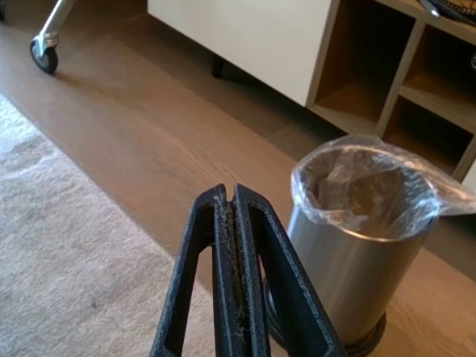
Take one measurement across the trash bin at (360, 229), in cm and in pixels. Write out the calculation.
True size ~ 20.7 cm
Endpoints: (292, 173), (407, 267)
Apparent size = sqrt((407 - 292)**2 + (267 - 173)**2) = 149 px
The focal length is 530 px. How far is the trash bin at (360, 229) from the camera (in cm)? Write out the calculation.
Depth = focal length * true size / apparent size = 530 * 20.7 / 149 = 73.6 cm
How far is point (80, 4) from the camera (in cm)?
179.2
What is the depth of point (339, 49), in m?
1.129
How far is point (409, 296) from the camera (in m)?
1.001
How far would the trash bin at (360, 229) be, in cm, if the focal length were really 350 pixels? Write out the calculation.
Depth = focal length * true size / apparent size = 350 * 20.7 / 149 = 48.6 cm
